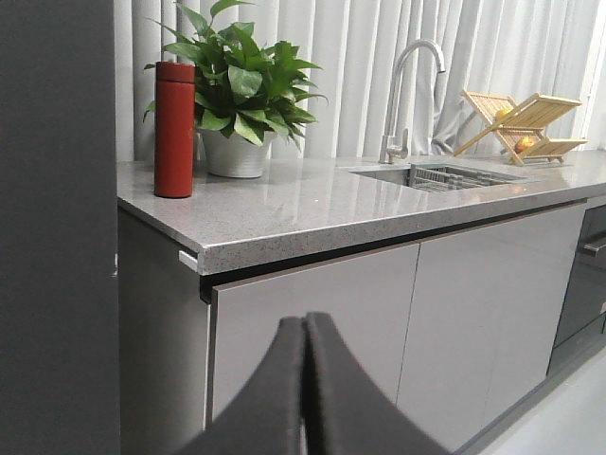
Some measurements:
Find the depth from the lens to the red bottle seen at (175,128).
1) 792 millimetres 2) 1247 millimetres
1
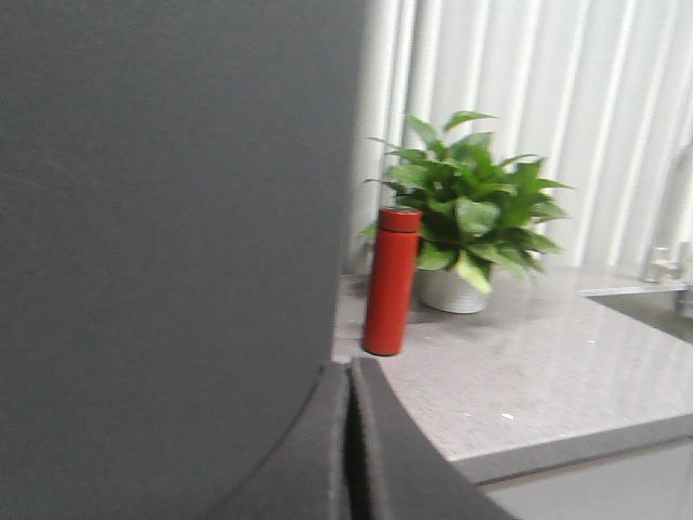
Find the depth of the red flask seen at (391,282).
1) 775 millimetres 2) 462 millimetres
1
